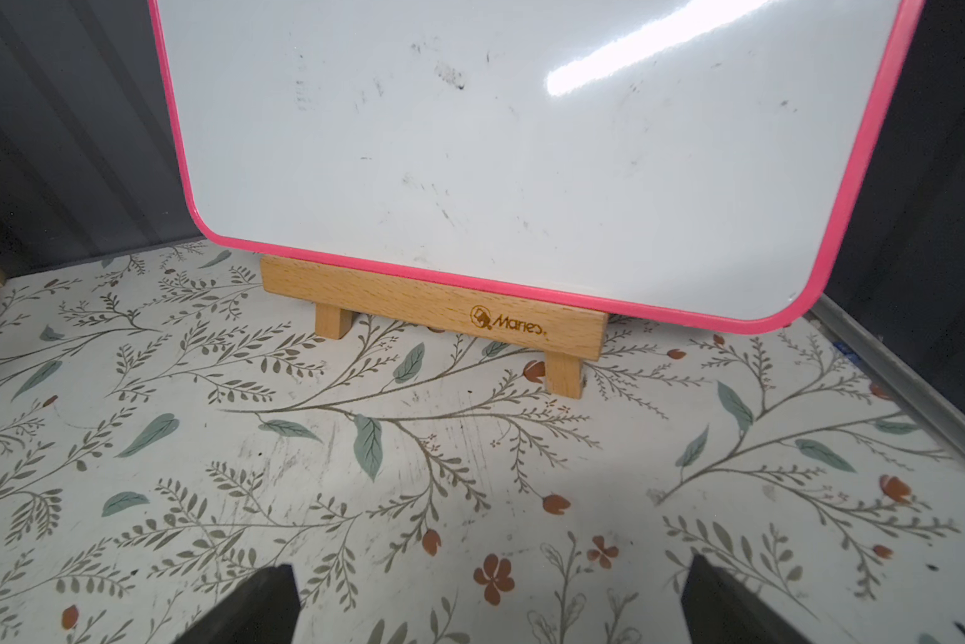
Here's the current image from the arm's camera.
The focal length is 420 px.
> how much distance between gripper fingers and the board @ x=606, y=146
About 6.5 in.
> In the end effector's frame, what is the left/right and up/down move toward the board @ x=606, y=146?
1.8 in right, then 3.1 in up.
